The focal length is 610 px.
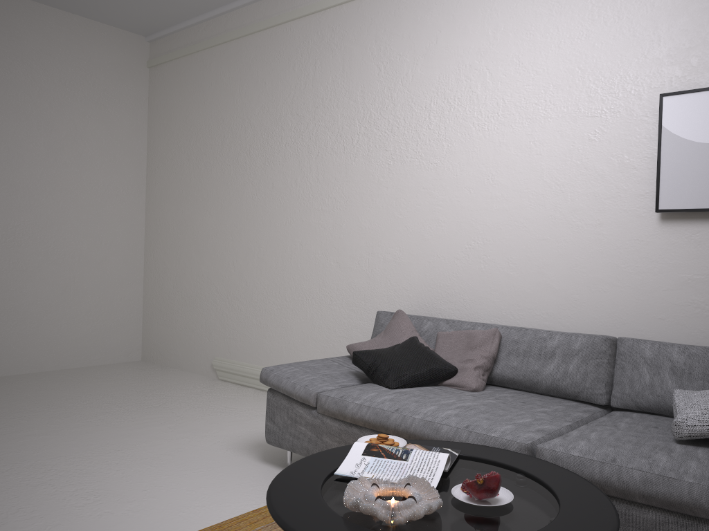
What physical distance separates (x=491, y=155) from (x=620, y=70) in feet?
2.71

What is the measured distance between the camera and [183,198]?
569 centimetres

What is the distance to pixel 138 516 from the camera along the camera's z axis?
2.52 m

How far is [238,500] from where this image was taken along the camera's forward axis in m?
2.71

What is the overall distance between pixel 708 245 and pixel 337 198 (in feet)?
8.01

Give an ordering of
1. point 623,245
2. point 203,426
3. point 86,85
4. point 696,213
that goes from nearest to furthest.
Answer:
point 696,213 → point 623,245 → point 203,426 → point 86,85

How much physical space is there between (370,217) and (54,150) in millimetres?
3138

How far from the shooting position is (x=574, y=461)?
2.11 m

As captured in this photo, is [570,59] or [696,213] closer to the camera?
[696,213]

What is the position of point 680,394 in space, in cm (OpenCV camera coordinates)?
(120, 51, 244)

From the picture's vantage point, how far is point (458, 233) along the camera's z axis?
3775 millimetres

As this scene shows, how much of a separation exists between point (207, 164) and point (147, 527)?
3.65m

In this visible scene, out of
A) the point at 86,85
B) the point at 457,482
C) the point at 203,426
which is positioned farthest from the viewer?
the point at 86,85

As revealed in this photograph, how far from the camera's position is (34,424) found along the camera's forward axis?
3796mm

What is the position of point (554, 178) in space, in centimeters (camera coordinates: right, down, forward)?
(97, -49, 338)

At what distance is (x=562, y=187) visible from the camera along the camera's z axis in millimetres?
3350

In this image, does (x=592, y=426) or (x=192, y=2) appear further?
(x=192, y=2)

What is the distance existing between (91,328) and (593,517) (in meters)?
5.29

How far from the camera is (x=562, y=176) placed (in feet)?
11.0

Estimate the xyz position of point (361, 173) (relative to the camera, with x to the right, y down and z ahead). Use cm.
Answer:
(-12, -65, 429)

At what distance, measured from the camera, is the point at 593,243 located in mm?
3240

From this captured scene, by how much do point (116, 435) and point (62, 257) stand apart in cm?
255

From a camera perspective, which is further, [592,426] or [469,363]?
[469,363]
